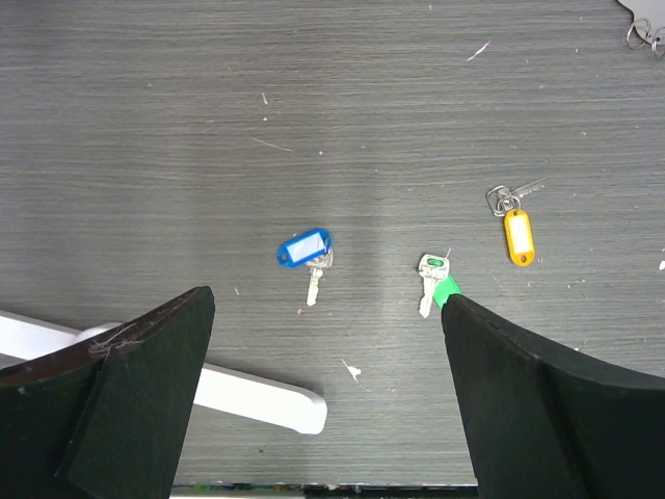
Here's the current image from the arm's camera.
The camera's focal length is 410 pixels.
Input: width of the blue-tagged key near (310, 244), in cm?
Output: 2.3
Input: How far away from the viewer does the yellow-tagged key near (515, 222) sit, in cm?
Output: 33.9
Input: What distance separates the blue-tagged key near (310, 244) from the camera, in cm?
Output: 34.1
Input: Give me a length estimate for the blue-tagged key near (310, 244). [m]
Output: 0.049
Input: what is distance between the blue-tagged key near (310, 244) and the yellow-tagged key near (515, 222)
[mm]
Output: 173
